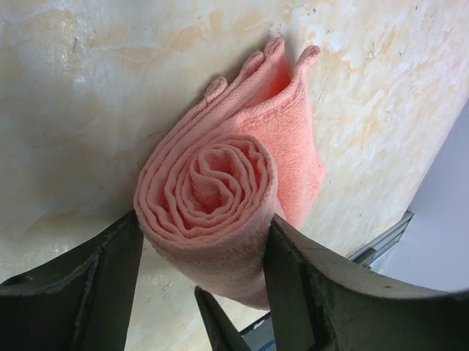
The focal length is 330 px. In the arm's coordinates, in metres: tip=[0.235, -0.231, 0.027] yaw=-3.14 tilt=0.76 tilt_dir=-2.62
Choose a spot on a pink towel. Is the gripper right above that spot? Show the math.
Pink towel: pixel (234, 170)
Going straight down, the gripper lands at: (199, 218)
Error right in the picture ≈ 0.008 m
Error up in the picture ≈ 0.028 m
Picture right, in the arm's axes = (cos(yaw), sin(yaw)) = (cos(-3.14), sin(-3.14)) = (-1.000, -0.002)
Picture up, in the arm's axes = (-sin(yaw), cos(yaw)) = (0.002, -1.000)
Move = error right × picture right + error up × picture up = 0.008 × (-1.000, -0.002) + 0.028 × (0.002, -1.000) = (-0.008, -0.028) m
Target = tip + move = (0.235, -0.231) + (-0.008, -0.028) = (0.227, -0.259) m
Distance to move = √((-0.008)² + (-0.028)²) = 0.029 m
Lined up (within 0.02 m)? 0.029 ≥ 0.02, so no
